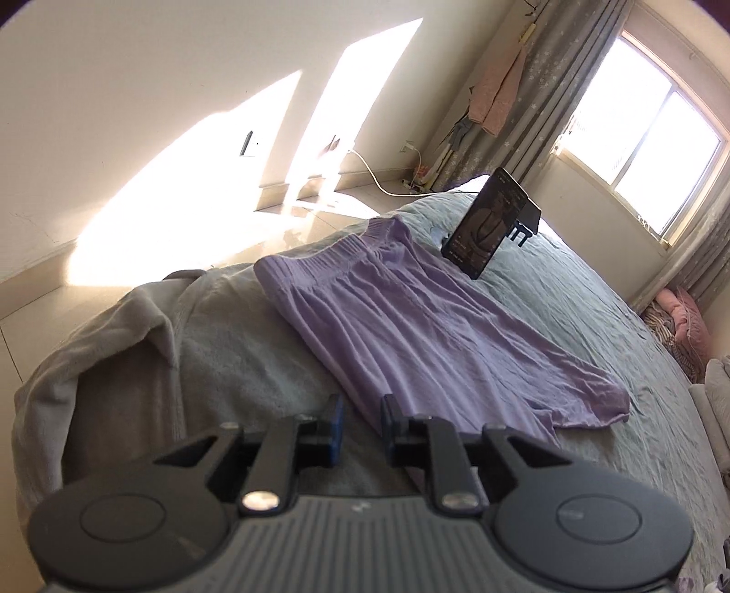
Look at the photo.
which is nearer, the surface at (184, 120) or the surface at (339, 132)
The surface at (184, 120)
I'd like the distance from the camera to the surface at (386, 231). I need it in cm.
33.5 centimeters
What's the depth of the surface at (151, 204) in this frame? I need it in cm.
73.8 centimeters
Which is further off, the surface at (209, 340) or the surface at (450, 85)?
The surface at (450, 85)
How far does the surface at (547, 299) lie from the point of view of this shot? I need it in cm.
57.9 centimeters
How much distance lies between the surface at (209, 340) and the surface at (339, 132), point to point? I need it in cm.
140.0 centimeters
